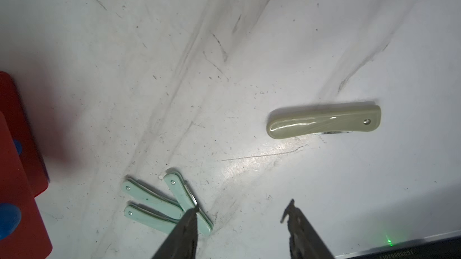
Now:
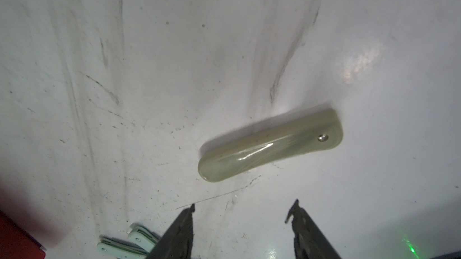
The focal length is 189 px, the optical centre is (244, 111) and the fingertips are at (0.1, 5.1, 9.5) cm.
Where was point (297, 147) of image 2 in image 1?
[347, 124]
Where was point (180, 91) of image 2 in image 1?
[279, 66]
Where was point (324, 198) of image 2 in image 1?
[345, 173]
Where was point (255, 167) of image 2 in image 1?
[311, 134]
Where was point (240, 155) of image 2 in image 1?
[306, 120]
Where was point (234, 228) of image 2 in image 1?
[264, 188]
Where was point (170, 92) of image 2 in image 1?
[270, 64]
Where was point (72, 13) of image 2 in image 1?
out of view
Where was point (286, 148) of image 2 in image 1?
[341, 123]
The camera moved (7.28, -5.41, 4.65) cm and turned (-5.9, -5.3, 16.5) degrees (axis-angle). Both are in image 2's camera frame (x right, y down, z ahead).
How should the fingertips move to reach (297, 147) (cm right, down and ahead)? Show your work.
In image 1: (347, 124)
Lens distortion: small
With the camera's turn undone = (347, 124) rotated by (5.9, 5.3, -16.5) degrees = (368, 71)
Parallax in y = 71 - 147 = -76 px
Pixels from centre = 71 - 111 = -40 px
Depth = (focal length * move down - pixels from centre * move ahead) / parallax = (189 * (-5.41) - (-40) * 4.65) / (-76) = (-1022.49 - (-186)) / (-76) = -836.49 / (-76) = 11.0 cm
Right of the camera = (x - centre x) * depth / focal length = (297 - 244) * 11.0 / 189 = 3.1 cm
Down from the camera = (y - centre y) * depth / focal length = (147 - 111) * 11.0 / 189 = 2.1 cm
From the fingertips = (right, down, depth) - fingertips = (3.1, 2.1, 11.0) - (0.1, 5.1, 9.5) = (3.0, -3.0, 1.5) cm
Between the fingers? no
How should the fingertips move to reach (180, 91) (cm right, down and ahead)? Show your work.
In image 1: (279, 66)
Lens distortion: small
With the camera's turn undone = (279, 66) rotated by (5.9, 5.3, -16.5) degrees = (281, 33)
Parallax in x = 281 - 180 = 101 px
Pixels from centre = 281 - 244 = 37 px
Depth = (focal length * move right - pixels from centre * move ahead) / parallax = (189 * 7.28 - 37 * 4.65) / 101 = (1375.92 - 172.05) / 101 = 1203.87 / 101 = 11.9 cm
Right of the camera = (x - centre x) * depth / focal length = (180 - 244) * 11.9 / 189 = -4.0 cm
Down from the camera = (y - centre y) * depth / focal length = (91 - 111) * 11.9 / 189 = -1.3 cm
From the fingertips = (right, down, depth) - fingertips = (-4.0, -1.3, 11.9) - (0.1, 5.1, 9.5) = (-4.1, -6.4, 2.4) cm
Between the fingers? no
